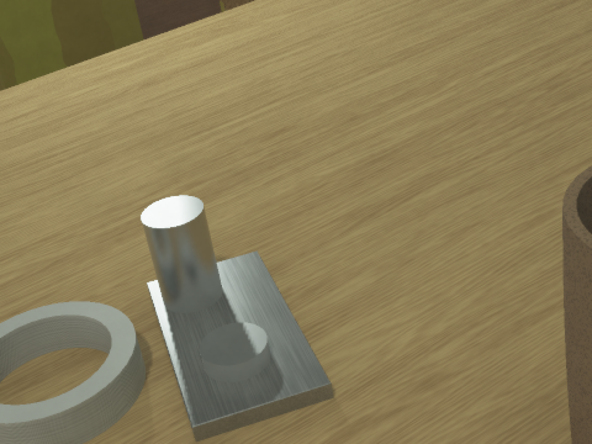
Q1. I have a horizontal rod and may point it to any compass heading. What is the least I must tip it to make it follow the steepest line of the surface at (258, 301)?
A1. Approximately 0°

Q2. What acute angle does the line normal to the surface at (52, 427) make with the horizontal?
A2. Approximately 0°

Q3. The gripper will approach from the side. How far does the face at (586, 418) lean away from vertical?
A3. Approximately 2°

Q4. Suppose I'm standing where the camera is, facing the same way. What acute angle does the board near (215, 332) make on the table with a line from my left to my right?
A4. Approximately 72°

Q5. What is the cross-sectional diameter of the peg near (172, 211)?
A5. Approximately 3.6 cm

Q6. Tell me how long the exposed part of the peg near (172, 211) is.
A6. Approximately 5.8 cm

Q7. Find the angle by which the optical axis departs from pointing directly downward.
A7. Approximately 60°

